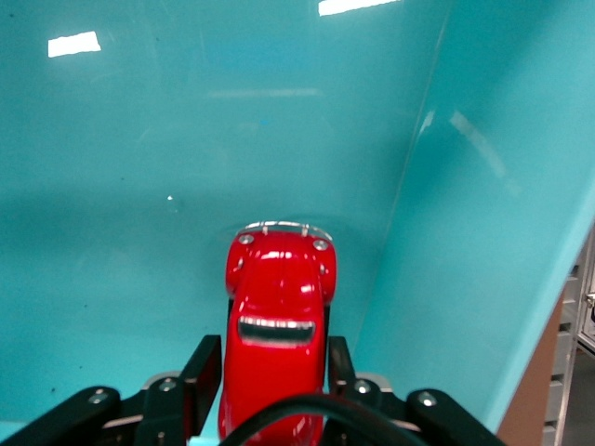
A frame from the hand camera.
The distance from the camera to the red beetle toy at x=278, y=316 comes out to 0.128 metres.
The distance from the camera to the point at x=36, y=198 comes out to 0.171 metres.
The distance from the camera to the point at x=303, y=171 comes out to 0.176 metres.
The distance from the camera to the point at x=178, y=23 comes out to 0.153 metres.
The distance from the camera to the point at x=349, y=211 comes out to 0.183 metres.
